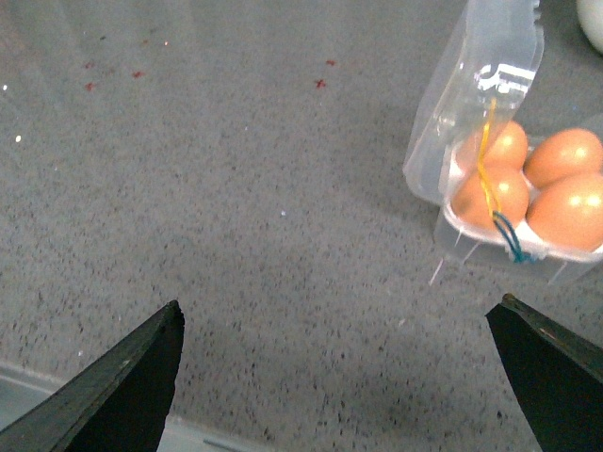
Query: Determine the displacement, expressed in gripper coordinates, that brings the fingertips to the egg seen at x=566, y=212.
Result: Right 5.5 in, down 1.0 in, forward 4.2 in
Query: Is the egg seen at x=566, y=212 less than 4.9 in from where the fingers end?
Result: No
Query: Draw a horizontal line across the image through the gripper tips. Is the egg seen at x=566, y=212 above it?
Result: Yes
